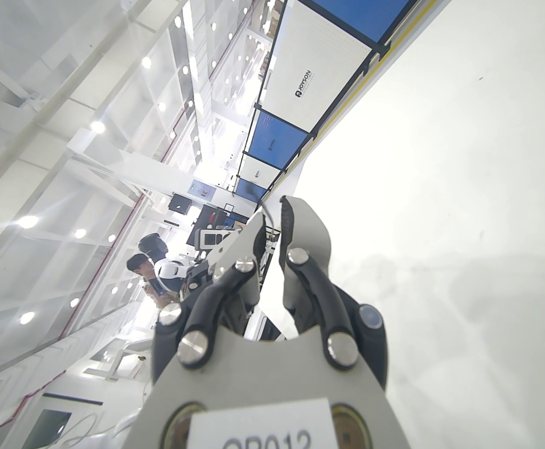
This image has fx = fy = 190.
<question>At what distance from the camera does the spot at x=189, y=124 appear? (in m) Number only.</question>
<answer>5.01</answer>
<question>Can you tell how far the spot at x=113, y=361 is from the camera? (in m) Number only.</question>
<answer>4.74</answer>
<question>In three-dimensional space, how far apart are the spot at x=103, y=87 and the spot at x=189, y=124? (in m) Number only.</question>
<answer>2.02</answer>
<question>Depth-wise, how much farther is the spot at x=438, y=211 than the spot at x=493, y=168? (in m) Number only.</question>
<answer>0.03</answer>
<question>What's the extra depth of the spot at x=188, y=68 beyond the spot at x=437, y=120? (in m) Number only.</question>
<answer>4.13</answer>
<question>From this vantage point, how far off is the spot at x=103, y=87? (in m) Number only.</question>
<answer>3.11</answer>
